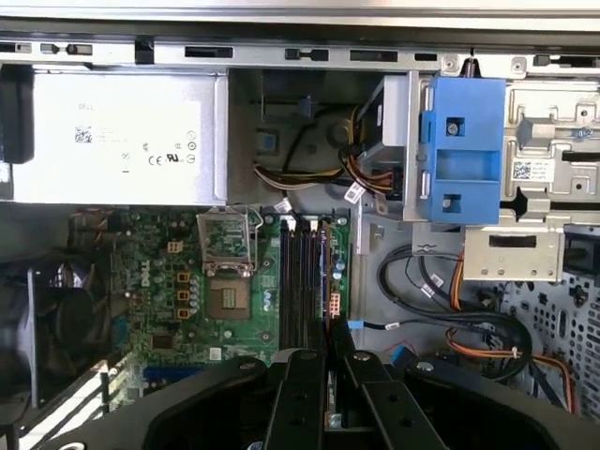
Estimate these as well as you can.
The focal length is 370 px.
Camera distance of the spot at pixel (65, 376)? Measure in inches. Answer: around 10.2 inches
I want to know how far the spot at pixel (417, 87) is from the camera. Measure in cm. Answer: around 21.0 centimeters
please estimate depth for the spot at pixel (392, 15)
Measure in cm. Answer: around 19.9 centimeters
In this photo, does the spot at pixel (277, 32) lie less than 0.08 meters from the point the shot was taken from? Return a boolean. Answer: false
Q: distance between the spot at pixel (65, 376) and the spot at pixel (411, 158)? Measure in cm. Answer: around 27.7 centimeters
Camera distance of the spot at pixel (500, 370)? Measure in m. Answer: around 0.320 meters
